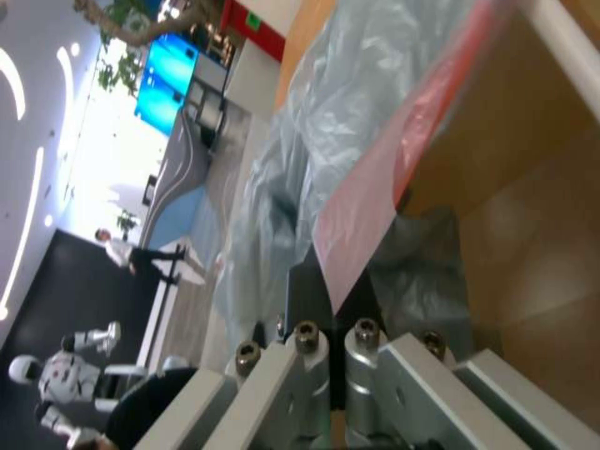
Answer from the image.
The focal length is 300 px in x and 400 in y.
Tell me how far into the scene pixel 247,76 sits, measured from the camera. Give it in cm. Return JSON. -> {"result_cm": 107.7}
